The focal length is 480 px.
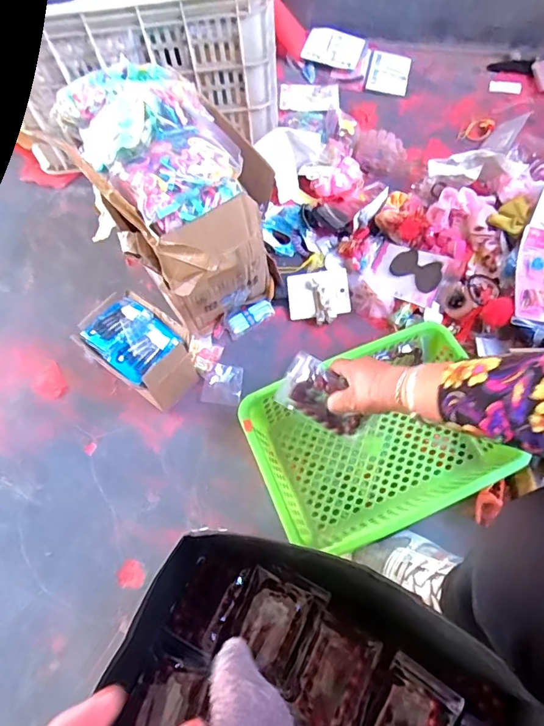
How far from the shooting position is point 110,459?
0.712 m

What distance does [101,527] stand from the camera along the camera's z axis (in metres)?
0.674

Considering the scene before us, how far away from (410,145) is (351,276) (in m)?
0.403

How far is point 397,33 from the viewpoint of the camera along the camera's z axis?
3.723 ft

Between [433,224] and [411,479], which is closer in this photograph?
[411,479]

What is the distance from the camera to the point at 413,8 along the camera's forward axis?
1082 mm

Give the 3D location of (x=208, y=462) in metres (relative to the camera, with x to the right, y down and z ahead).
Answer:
(-0.093, 0.145, 0.701)

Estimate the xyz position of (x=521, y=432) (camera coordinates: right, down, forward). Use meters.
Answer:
(0.199, 0.055, 0.384)

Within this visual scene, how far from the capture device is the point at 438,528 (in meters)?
0.642

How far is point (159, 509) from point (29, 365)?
0.332 meters

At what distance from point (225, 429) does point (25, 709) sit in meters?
0.416

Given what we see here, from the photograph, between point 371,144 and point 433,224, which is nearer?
point 433,224

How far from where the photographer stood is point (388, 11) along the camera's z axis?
1103 millimetres

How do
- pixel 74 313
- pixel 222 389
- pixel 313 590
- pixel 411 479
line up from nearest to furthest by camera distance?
1. pixel 313 590
2. pixel 411 479
3. pixel 222 389
4. pixel 74 313

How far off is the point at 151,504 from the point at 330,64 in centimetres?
103.8

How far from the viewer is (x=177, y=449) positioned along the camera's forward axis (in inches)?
27.88

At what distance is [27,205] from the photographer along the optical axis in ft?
3.119

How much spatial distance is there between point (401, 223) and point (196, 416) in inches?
18.17

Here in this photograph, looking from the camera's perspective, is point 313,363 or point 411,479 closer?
point 313,363

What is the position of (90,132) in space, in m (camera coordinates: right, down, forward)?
(-0.224, -0.285, 0.593)

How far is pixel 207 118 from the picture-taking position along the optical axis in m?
0.572

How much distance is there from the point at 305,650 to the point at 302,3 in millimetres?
1280

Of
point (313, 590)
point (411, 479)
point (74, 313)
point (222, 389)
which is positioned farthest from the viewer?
point (74, 313)
